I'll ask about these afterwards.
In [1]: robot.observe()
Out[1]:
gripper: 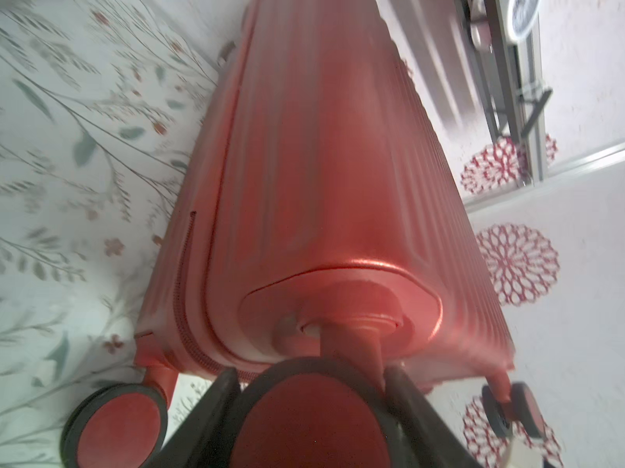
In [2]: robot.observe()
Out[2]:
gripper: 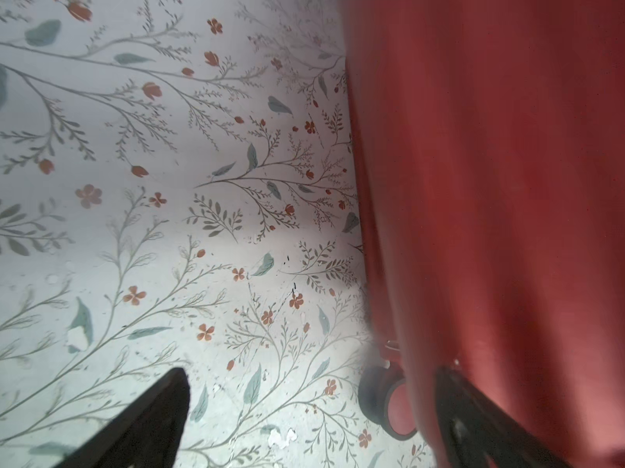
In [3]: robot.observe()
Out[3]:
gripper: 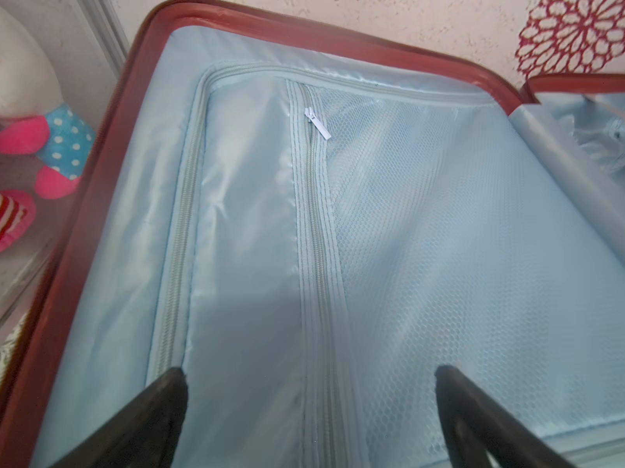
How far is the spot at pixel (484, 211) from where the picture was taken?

20.1 cm

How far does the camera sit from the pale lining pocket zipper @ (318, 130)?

21.3 cm

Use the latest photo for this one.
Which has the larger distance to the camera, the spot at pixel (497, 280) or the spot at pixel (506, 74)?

the spot at pixel (506, 74)

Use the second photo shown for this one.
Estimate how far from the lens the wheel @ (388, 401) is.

28.6 cm

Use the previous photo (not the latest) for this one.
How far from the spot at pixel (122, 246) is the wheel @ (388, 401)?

29.4 cm

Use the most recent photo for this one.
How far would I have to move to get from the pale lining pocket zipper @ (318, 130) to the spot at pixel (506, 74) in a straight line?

41.1 cm

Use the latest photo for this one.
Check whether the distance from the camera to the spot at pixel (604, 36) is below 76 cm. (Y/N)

Y

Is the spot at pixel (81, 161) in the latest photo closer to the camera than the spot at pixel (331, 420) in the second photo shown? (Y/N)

N

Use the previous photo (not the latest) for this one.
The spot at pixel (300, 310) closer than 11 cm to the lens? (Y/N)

N

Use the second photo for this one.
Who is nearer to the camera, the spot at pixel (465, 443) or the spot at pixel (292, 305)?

the spot at pixel (465, 443)

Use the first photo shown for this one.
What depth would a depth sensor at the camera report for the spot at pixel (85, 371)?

19.7 cm

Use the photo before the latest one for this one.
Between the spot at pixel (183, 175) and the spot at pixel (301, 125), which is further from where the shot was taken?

the spot at pixel (301, 125)

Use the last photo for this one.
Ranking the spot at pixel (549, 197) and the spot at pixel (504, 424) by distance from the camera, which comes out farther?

the spot at pixel (549, 197)

